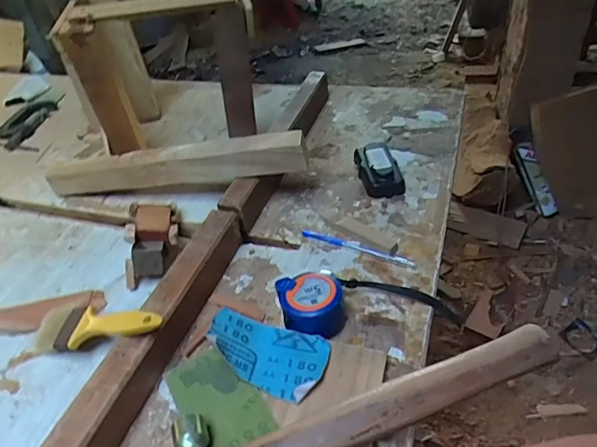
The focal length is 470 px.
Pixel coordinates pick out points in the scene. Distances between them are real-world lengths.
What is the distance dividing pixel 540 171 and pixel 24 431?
1618mm

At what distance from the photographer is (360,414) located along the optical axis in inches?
13.88

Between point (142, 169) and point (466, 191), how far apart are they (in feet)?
4.01

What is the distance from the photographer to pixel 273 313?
0.49m

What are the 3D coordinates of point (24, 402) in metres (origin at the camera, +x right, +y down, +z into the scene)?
(-0.259, 0.170, 0.444)

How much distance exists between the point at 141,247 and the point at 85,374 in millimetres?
140

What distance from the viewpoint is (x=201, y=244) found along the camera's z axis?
0.51 meters

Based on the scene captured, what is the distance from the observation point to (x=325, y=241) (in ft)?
1.83

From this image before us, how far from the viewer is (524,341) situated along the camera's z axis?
0.39 metres

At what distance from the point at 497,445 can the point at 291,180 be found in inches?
34.14

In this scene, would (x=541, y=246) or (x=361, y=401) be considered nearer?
(x=361, y=401)

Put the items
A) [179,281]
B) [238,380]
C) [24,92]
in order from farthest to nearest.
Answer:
[24,92], [179,281], [238,380]

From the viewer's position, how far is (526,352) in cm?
37.8

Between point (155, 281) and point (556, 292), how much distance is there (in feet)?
4.01

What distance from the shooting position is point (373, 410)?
354 millimetres

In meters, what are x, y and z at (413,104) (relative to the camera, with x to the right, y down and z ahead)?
(0.201, -0.208, 0.818)

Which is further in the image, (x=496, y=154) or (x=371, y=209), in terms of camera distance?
(x=496, y=154)

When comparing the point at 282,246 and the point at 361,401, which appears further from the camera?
the point at 282,246

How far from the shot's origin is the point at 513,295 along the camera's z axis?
1358 millimetres

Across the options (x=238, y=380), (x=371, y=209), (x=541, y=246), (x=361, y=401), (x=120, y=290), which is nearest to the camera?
(x=361, y=401)

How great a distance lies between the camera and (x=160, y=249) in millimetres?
528

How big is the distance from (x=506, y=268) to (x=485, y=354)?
1173 mm

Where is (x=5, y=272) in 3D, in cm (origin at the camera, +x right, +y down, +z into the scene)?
(-37.1, 6.1, 59.4)
